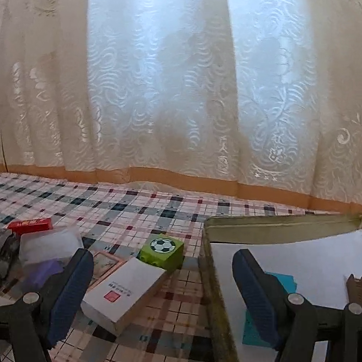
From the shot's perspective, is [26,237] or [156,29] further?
[156,29]

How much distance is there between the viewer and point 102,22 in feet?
1.043

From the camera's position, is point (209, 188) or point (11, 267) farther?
point (209, 188)

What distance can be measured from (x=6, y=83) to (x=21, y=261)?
0.462 m

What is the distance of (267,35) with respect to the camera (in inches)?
11.65

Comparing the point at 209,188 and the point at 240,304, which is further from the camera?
the point at 209,188

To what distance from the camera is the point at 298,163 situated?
369 millimetres

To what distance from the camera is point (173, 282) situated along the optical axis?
0.224 metres

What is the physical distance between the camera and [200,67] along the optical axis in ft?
1.103

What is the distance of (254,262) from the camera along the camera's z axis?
0.313 feet

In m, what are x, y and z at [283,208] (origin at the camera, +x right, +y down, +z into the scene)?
(0.193, 0.049, 0.392)

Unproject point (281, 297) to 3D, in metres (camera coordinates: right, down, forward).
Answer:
(0.039, 0.043, 0.072)

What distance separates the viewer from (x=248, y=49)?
0.320 metres

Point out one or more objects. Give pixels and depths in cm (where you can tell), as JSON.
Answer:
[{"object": "teal card", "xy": [252, 329]}, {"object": "patterned curtain", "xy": [159, 85], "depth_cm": 39.5}, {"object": "brown strip", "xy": [361, 292]}, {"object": "red stamp", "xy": [110, 297], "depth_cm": 16.7}, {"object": "red box", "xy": [30, 225], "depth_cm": 23.9}, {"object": "translucent box", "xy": [51, 242], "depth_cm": 23.0}]

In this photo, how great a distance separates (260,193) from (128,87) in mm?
313

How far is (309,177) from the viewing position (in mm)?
376

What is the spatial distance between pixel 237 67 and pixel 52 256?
383 mm

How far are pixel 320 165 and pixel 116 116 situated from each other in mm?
394
